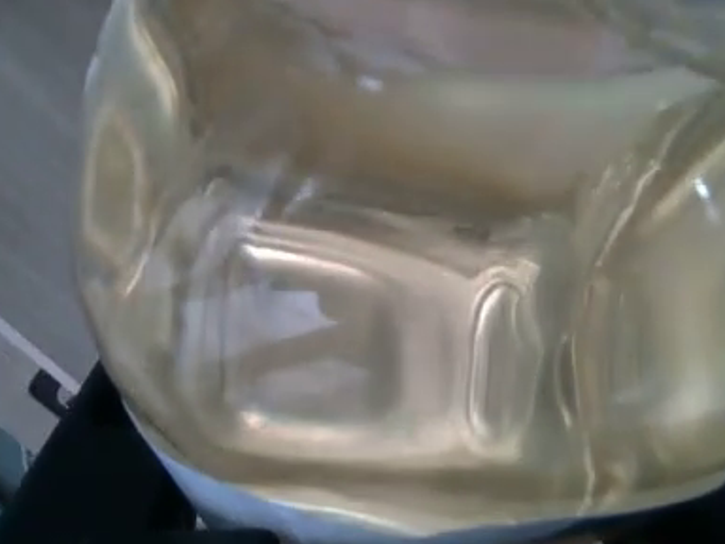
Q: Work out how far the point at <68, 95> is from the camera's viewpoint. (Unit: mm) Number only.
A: 425
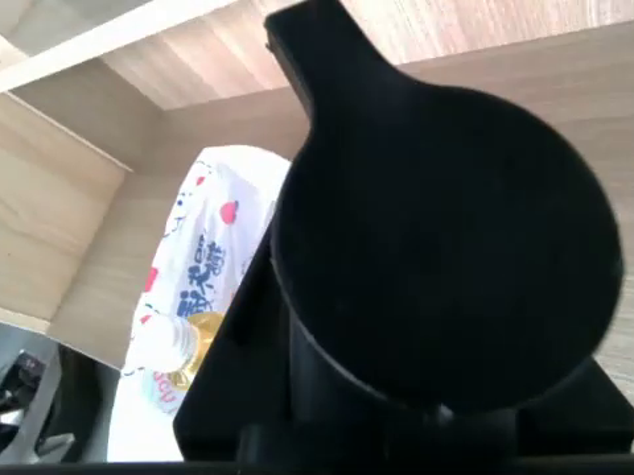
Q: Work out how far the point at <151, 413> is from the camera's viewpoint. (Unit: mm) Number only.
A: 402
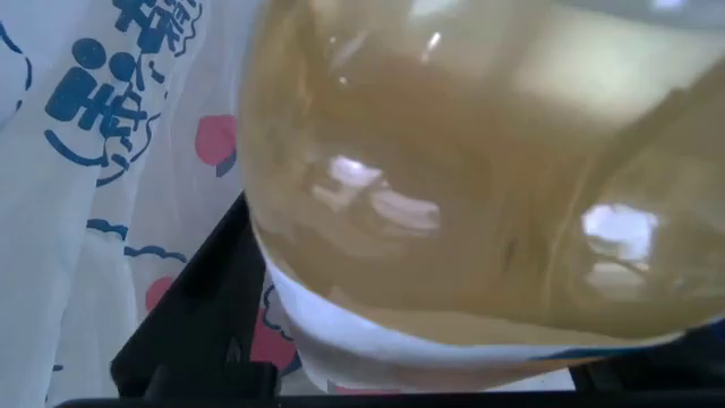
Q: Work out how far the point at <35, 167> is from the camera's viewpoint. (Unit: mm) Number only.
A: 109
